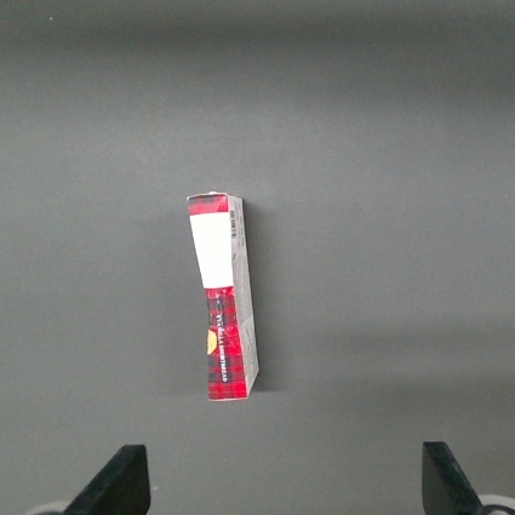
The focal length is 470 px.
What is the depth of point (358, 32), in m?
0.48
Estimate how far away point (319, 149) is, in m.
0.50
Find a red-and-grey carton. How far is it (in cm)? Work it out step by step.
Position in the image: (223, 303)
Edge pixels: (214, 193), (234, 400)
Size in pixels = sqrt((234 - 214)**2 + (400 - 193)**2) = 208 px
Physical size ~ 21.4 cm
Distance = focal length * physical size / size in pixels = 470 * 21.4 / 208 = 48.4 cm
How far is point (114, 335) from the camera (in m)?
0.54
